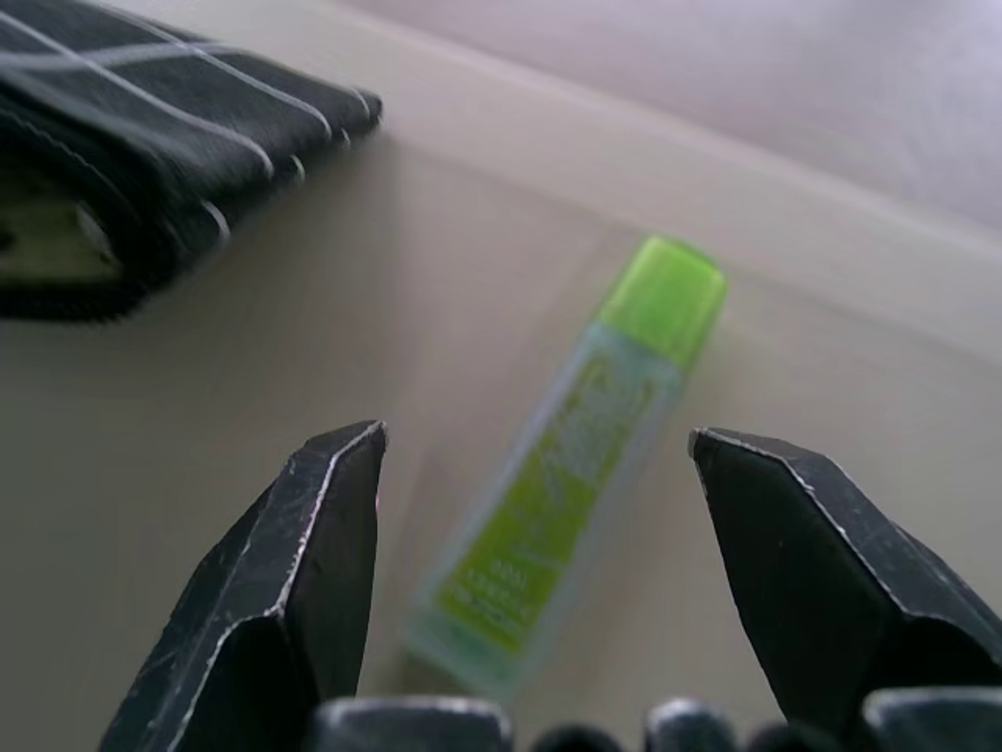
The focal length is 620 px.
I want to know how far the light-green highlighter is from the camera. In cm, please.
Answer:
10.5
What's the actual width across the light-green highlighter in cm?
Answer:
2.4
